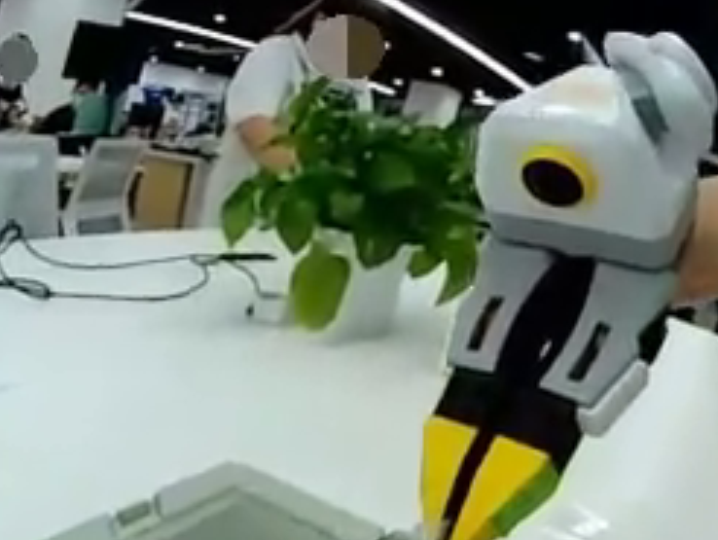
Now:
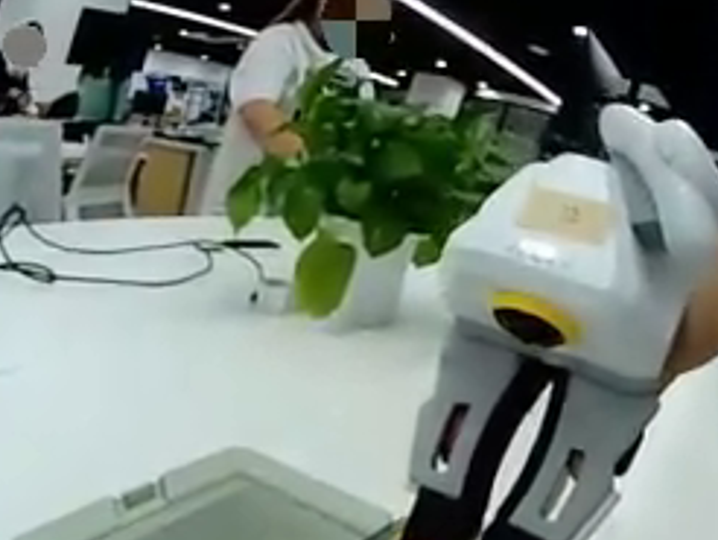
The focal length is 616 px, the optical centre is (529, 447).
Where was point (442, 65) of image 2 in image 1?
[438, 73]
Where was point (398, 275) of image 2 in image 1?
[393, 287]
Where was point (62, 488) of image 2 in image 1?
[59, 506]
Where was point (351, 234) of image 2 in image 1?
[345, 247]
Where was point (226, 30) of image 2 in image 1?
[222, 41]
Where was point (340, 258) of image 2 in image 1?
[334, 270]
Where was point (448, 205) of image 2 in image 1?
[441, 216]
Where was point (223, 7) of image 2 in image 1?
[218, 18]
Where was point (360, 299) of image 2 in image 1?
[355, 310]
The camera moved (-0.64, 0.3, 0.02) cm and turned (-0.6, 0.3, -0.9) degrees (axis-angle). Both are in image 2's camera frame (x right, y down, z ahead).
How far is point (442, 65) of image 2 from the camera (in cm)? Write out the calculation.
Same point in image 1: (438, 73)
Lens distortion: too large to triangulate
Depth ≈ 488.6 cm
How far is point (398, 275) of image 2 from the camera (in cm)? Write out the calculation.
Same point in image 1: (393, 287)
Lens distortion: too large to triangulate
Depth ≈ 73.5 cm
